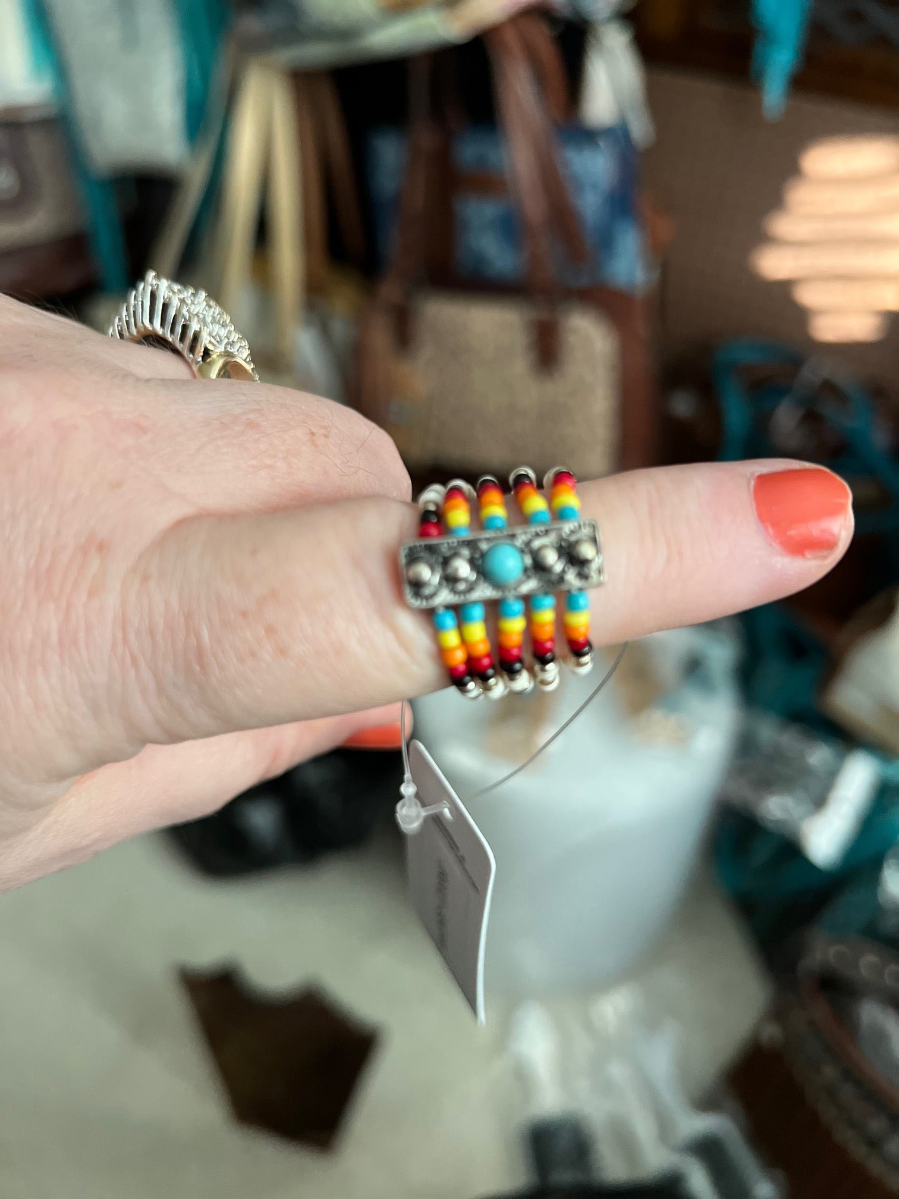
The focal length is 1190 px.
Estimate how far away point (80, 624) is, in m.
0.117
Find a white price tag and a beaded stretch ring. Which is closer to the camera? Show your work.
White price tag: pixel (450, 878), depth ≈ 13.9 cm
Beaded stretch ring: pixel (505, 579), depth ≈ 11.7 cm
Comparison: 11.7 < 13.9
Answer: beaded stretch ring
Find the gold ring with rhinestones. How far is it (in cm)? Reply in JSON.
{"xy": [185, 328], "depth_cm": 14.1}
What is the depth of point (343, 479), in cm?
12.8
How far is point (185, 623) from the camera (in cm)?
11.5
